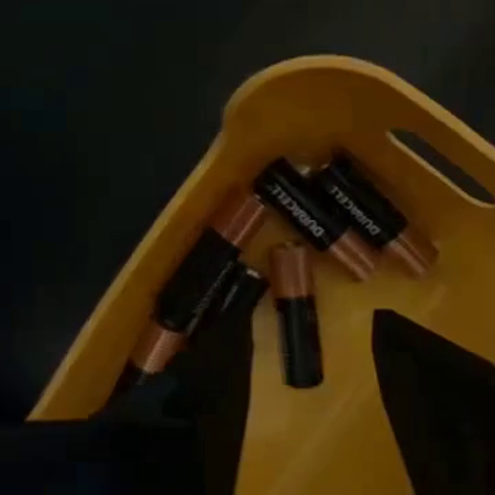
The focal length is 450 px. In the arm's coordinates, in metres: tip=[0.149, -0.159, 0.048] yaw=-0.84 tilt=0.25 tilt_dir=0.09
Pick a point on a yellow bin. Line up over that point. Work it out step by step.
Yellow bin: pixel (484, 296)
Where the gripper would land: (279, 289)
Error right in the picture ≈ 0.063 m
Error up in the picture ≈ 0.000 m
Picture right, in the arm's axes = (cos(yaw), sin(yaw)) = (cos(-0.84), sin(-0.84)) = (0.667, -0.745)
Picture up, in the arm's axes = (-sin(yaw), cos(yaw)) = (0.745, 0.667)
Move = error right × picture right + error up × picture up = 0.063 × (0.667, -0.745) + 0.000 × (0.745, 0.667) = (0.042, -0.047) m
New position = tip + move = (0.149, -0.159) + (0.042, -0.047) = (0.191, -0.206) m
Distance to move = √(0.042² + (-0.047)²) = 0.063 m
Lined up before moving (within 0.02 m)? 0.063 ≥ 0.02, so no
